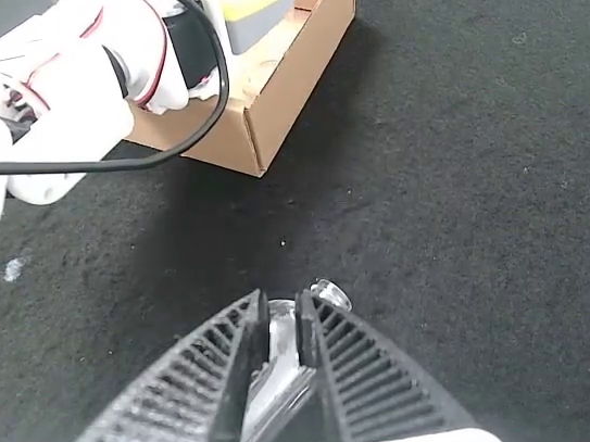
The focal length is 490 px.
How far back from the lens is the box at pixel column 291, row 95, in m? ~0.257 m.
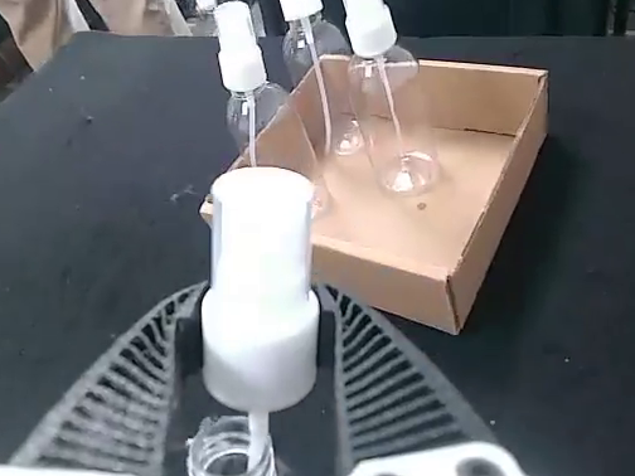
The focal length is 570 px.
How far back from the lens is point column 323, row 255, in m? ~0.281 m.
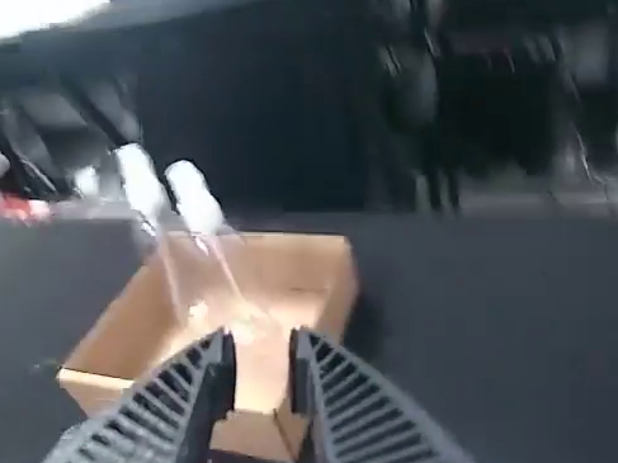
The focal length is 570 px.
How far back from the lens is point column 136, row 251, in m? ~0.519 m.
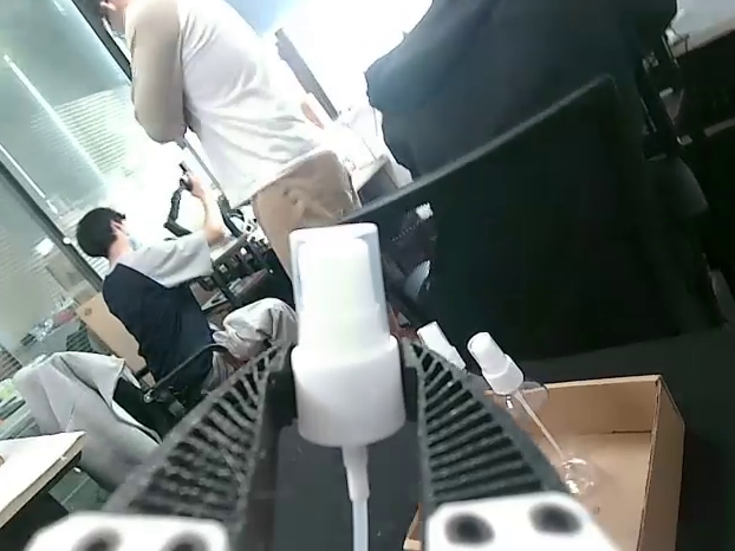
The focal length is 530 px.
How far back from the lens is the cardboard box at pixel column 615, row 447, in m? ~0.381 m.
